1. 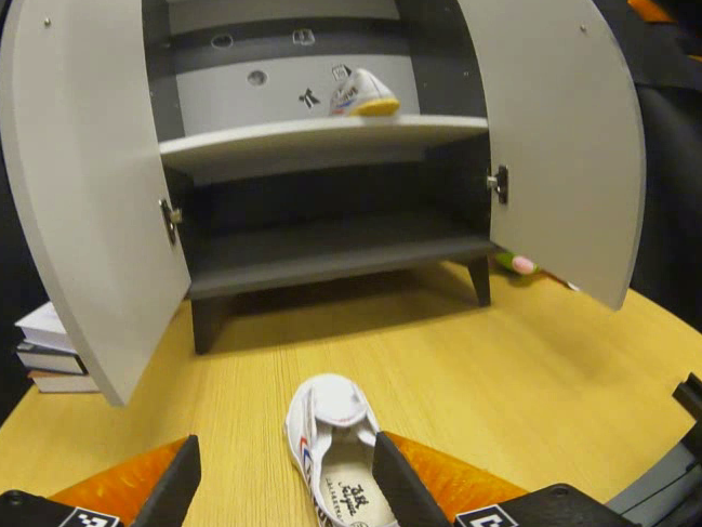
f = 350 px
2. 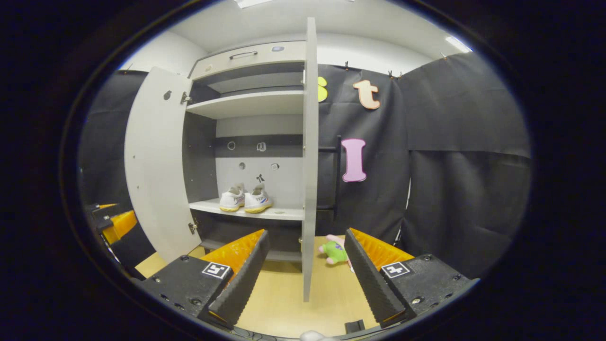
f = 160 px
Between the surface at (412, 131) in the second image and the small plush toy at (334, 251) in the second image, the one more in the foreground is the small plush toy at (334, 251) in the second image.
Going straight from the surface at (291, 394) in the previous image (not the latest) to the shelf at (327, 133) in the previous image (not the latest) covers thirty-five centimetres.
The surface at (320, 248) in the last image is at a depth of sixty-nine centimetres.
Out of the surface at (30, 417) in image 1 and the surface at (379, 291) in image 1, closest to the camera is the surface at (30, 417) in image 1.
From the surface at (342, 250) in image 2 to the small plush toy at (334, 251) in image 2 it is four centimetres.
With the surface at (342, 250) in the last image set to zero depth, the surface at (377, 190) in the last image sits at thirty-two centimetres.
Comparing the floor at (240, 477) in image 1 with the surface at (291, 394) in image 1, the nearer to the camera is the floor at (240, 477) in image 1.
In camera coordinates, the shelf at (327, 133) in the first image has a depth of thirty-nine centimetres.
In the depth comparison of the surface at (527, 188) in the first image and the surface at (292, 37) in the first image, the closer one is the surface at (527, 188) in the first image.
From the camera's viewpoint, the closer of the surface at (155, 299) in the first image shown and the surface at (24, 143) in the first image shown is the surface at (24, 143) in the first image shown.
